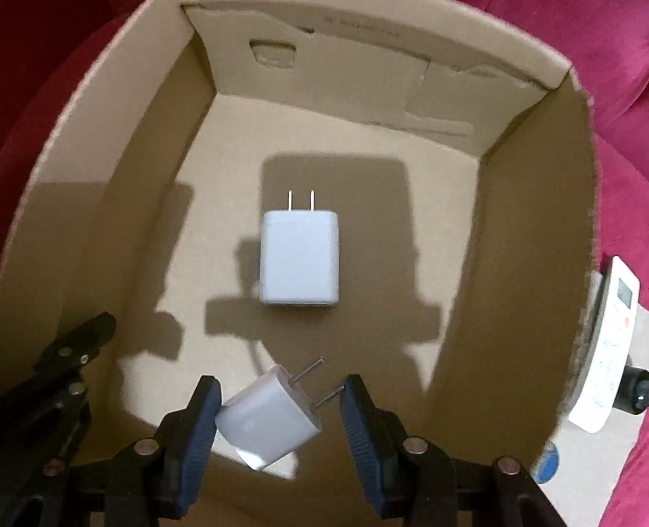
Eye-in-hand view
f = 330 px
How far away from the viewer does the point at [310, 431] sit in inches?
In this image, the depth of the point at [310, 431] is roughly 3.8 in.
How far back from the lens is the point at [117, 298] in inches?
By my estimate, the point at [117, 298] is 6.7 in from the camera.
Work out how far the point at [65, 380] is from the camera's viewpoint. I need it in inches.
From the viewpoint of this photo, the point at [65, 380] is 3.9 in away.
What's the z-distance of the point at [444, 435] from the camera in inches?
The point at [444, 435] has a depth from the camera of 5.9 in.
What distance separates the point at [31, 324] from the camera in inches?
The camera's distance to the point at [31, 324] comes out to 3.9 in.
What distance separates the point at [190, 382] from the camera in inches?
The distance between the lens and the point at [190, 382] is 7.1 in.
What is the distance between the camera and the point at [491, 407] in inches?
From the lens, the point at [491, 407] is about 4.7 in away.
